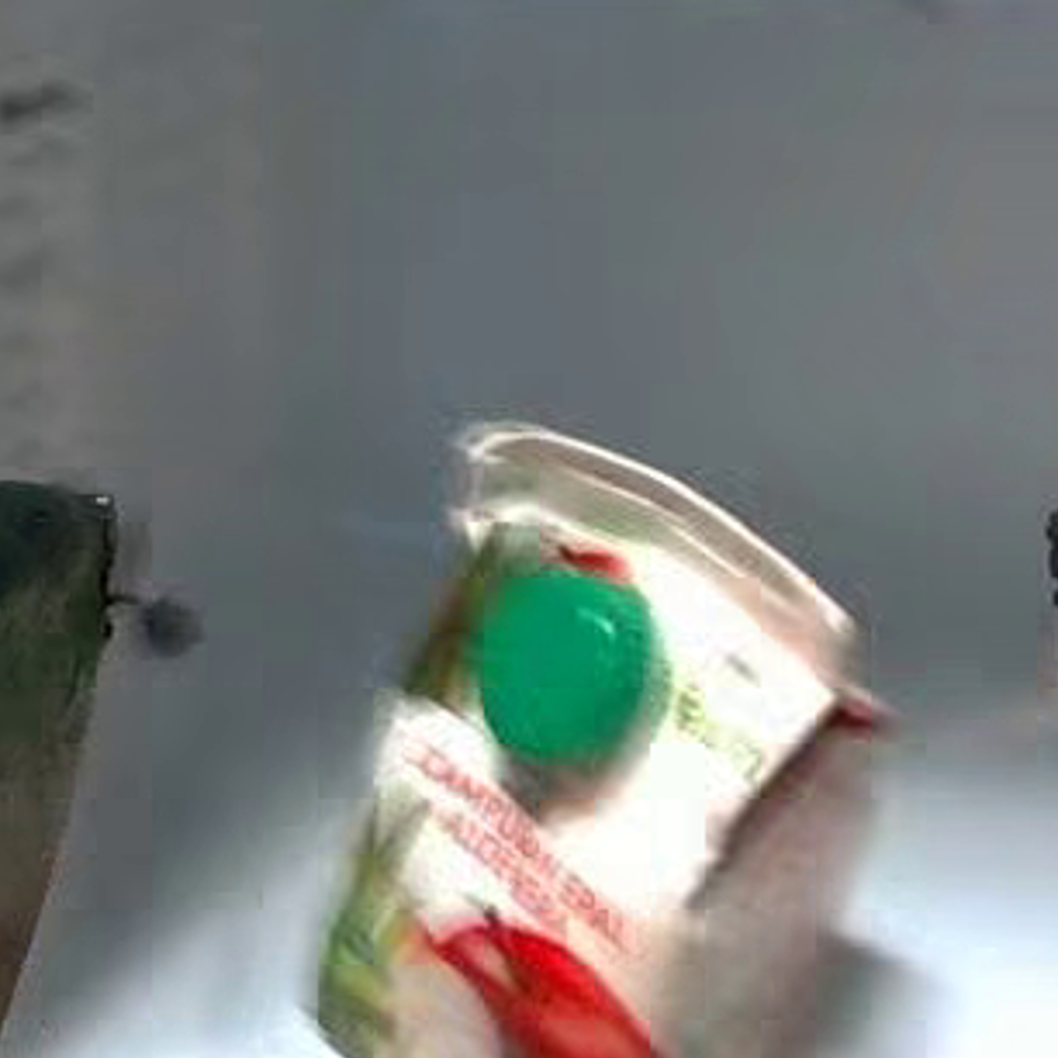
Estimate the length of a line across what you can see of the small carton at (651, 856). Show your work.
Actual size ≈ 7.6 cm
Edges: (376, 781), (833, 906)
Apparent size = √((833 - 376)² + (906 - 781)²) = 474 px
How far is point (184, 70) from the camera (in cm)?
28.9
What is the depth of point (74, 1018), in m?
0.25
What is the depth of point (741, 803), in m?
0.19
